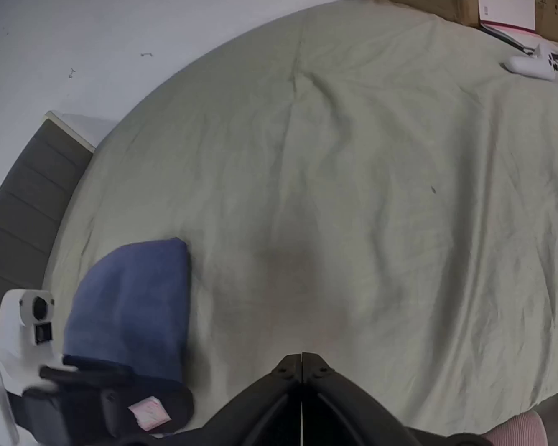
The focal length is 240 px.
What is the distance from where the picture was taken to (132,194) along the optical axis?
1.261ft

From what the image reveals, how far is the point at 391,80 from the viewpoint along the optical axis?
24.8 cm

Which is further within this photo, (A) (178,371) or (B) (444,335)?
(A) (178,371)

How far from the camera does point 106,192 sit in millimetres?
482

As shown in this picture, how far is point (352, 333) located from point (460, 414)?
0.308 ft

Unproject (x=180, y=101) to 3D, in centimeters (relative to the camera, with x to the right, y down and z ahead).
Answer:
(-25.3, -31.6, 53.5)

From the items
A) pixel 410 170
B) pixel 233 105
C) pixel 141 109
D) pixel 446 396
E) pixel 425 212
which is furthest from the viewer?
pixel 141 109

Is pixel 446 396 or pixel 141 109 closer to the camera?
pixel 446 396

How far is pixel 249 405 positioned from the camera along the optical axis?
57 mm

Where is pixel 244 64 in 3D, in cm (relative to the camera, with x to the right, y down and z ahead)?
(-8.6, -37.4, 48.2)

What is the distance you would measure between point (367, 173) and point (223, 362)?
19.7 centimetres

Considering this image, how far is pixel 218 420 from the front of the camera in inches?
1.94

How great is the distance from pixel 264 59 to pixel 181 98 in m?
0.246

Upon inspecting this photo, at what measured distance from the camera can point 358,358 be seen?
12.8 cm

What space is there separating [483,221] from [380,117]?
0.148 metres

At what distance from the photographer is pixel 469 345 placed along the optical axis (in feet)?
0.328

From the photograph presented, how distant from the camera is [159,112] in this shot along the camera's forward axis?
58.1 cm

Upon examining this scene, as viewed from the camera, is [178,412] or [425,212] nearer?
[178,412]

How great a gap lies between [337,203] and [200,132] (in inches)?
11.17

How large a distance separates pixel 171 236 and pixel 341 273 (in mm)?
201

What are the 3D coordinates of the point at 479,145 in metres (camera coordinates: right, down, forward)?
(0.178, -0.080, 0.159)

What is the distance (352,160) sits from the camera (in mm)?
206

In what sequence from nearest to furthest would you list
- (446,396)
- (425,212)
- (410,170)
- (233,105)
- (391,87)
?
(446,396) → (425,212) → (410,170) → (391,87) → (233,105)
